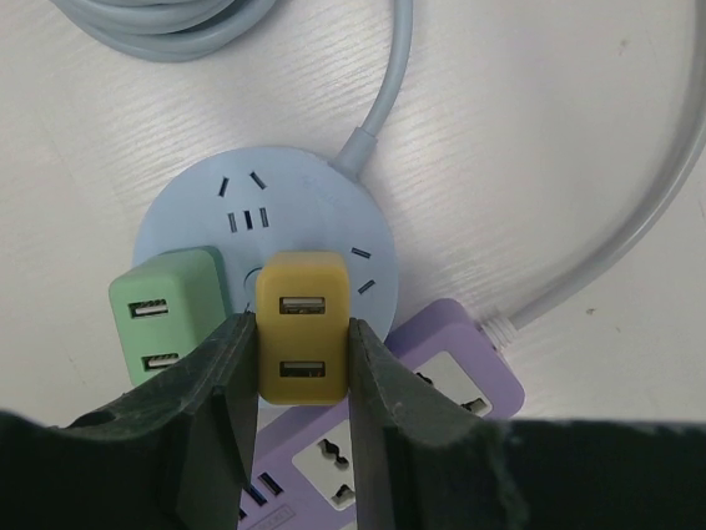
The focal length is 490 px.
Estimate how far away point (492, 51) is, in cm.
19.4
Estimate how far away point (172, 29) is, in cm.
18.0
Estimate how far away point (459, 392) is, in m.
0.197
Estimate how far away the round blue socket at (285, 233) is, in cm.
19.3
